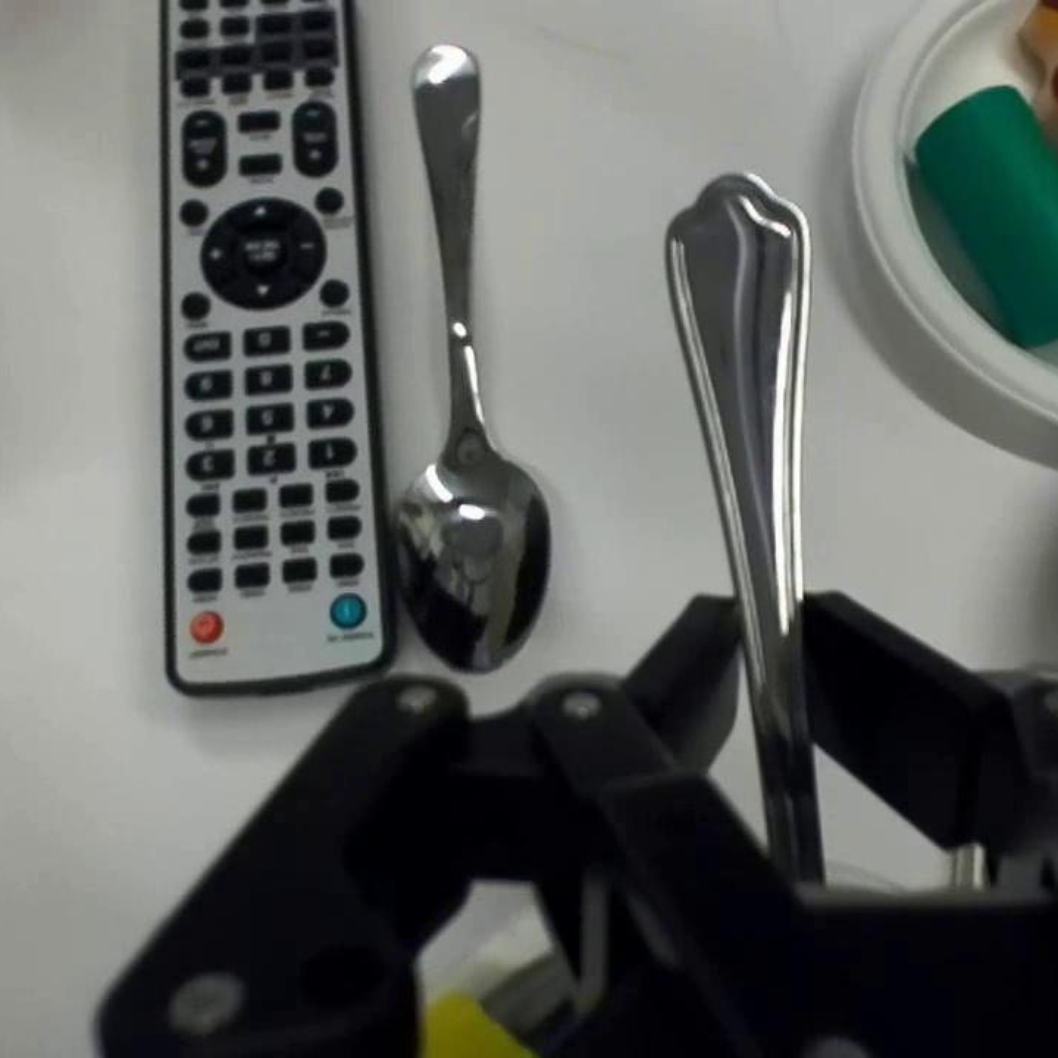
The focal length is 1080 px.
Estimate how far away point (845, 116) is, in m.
0.297
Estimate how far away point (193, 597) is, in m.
0.237
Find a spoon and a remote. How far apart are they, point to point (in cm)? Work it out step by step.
Spoon: at (473, 512), depth ≈ 24.2 cm
Remote: at (278, 570), depth ≈ 23.9 cm
Difference in the image plane ≈ 4.5 cm
Depth difference = 24.2 - 23.9 = 0.3 cm
Straight-line distance = √(difference in the image plane² + depth difference²) = √(4.5² + 0.3²) = 4.5 cm
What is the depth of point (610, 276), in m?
0.282
